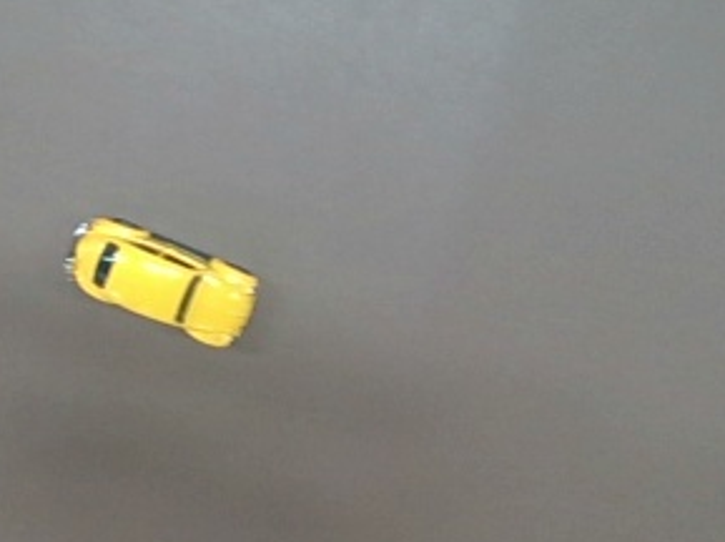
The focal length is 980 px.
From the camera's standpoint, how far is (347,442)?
0.59 m

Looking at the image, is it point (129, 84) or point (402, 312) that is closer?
point (129, 84)

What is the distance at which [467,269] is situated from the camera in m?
0.58

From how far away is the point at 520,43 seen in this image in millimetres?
561

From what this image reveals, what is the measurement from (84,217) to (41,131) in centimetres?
5.4

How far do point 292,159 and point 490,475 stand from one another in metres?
0.23

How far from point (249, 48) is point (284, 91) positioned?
30mm

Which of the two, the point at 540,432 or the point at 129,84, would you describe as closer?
the point at 129,84

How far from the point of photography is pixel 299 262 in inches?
22.44

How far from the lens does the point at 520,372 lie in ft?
1.96

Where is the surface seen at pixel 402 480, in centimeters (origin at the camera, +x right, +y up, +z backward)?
(2.3, -12.9, -60.3)

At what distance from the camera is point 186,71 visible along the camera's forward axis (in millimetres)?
542

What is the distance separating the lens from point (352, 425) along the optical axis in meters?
0.59

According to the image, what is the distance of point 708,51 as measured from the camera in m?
0.57

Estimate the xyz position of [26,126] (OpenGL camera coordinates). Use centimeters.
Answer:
(-19.1, 8.3, -53.7)

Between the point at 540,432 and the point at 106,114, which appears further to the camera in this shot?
the point at 540,432

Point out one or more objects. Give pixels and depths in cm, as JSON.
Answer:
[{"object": "car", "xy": [164, 284], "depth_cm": 52.8}]

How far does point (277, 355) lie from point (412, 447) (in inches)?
3.99
